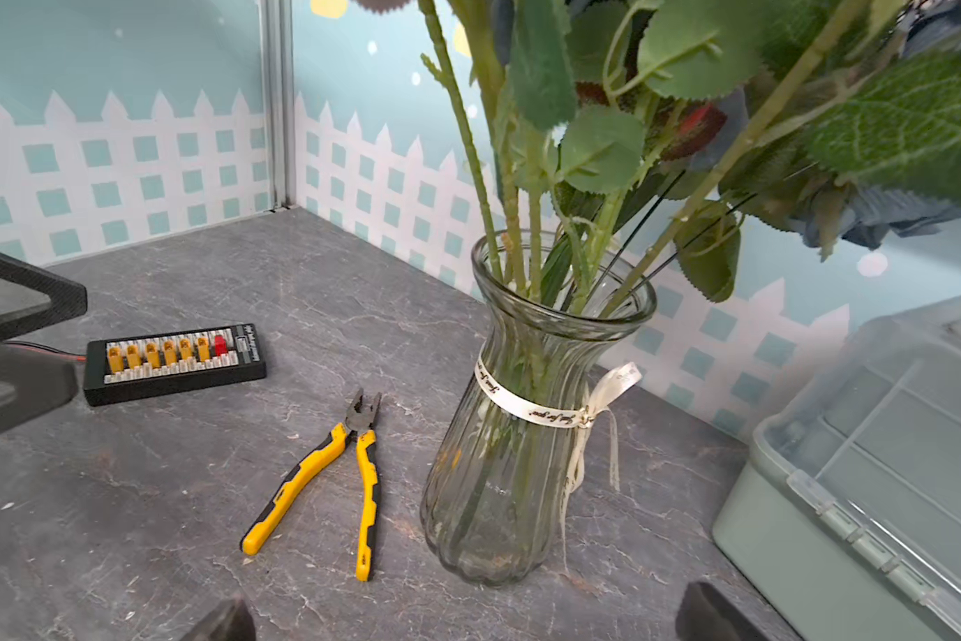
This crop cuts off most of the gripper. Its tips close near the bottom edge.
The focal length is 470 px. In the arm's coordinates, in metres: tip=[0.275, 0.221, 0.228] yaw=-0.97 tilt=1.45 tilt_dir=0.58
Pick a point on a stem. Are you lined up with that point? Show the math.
Stem: pixel (851, 7)
Spot straight below the gripper: below the picture
Error right in the picture ≈ 0.070 m
Error up in the picture ≈ 0.078 m
Picture right, in the arm's axes = (cos(yaw), sin(yaw)) = (cos(-0.97), sin(-0.97)) = (0.565, -0.825)
Picture up, in the arm's axes = (-sin(yaw), cos(yaw)) = (0.825, 0.565)
Move = error right × picture right + error up × picture up = 0.070 × (0.565, -0.825) + 0.078 × (0.825, 0.565) = (0.104, -0.014) m
Target = tip + move = (0.275, 0.221) + (0.104, -0.014) = (0.379, 0.207) m
Distance to move = √(0.104² + (-0.014)²) = 0.105 m
Lined up (within 0.02 m)? 0.105 ≥ 0.02, so no
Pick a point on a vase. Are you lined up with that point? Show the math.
Vase: pixel (493, 501)
Spot straight below the gripper: below the picture
Error right in the picture ≈ 0.044 m
Error up in the picture ≈ 0.151 m
Picture right, in the arm's axes = (cos(yaw), sin(yaw)) = (cos(-0.97), sin(-0.97)) = (0.565, -0.825)
Picture up, in the arm's axes = (-sin(yaw), cos(yaw)) = (0.825, 0.565)
Move = error right × picture right + error up × picture up = 0.044 × (0.565, -0.825) + 0.151 × (0.825, 0.565) = (0.149, 0.049) m
Target = tip + move = (0.275, 0.221) + (0.149, 0.049) = (0.424, 0.270) m
Distance to move = √(0.149² + 0.049²) = 0.157 m
Lined up (within 0.02 m)? 0.157 ≥ 0.02, so no
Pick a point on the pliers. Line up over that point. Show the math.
Pliers: pixel (358, 426)
Spot straight below the gripper: below the picture
Error right in the picture ≈ -0.057 m
Error up in the picture ≈ 0.271 m
Picture right, in the arm's axes = (cos(yaw), sin(yaw)) = (cos(-0.97), sin(-0.97)) = (0.565, -0.825)
Picture up, in the arm's axes = (-sin(yaw), cos(yaw)) = (0.825, 0.565)
Move = error right × picture right + error up × picture up = -0.057 × (0.565, -0.825) + 0.271 × (0.825, 0.565) = (0.191, 0.200) m
Target = tip + move = (0.275, 0.221) + (0.191, 0.200) = (0.466, 0.421) m
Distance to move = √(0.191² + 0.200²) = 0.277 m
Lined up to begin with (within 0.02 m)? 0.277 ≥ 0.02, so no
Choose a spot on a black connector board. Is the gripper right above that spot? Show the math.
Black connector board: pixel (149, 365)
Spot straight below the gripper: below the picture
Error right in the picture ≈ -0.253 m
Error up in the picture ≈ 0.304 m
Picture right, in the arm's axes = (cos(yaw), sin(yaw)) = (cos(-0.97), sin(-0.97)) = (0.565, -0.825)
Picture up, in the arm's axes = (-sin(yaw), cos(yaw)) = (0.825, 0.565)
Move = error right × picture right + error up × picture up = -0.253 × (0.565, -0.825) + 0.304 × (0.825, 0.565) = (0.108, 0.380) m
Target = tip + move = (0.275, 0.221) + (0.108, 0.380) = (0.383, 0.601) m
Distance to move = √(0.108² + 0.380²) = 0.395 m
Lined up (within 0.02 m)? 0.395 ≥ 0.02, so no
